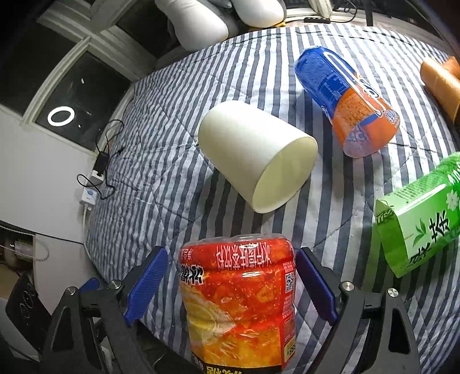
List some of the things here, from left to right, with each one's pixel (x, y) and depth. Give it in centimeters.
1. white power plug: [88, 198], 41.3 cm
2. black power adapter: [101, 162], 42.9 cm
3. white paper cup: [267, 159], 10.8 cm
4. blue and orange bottle: [363, 122], 10.0 cm

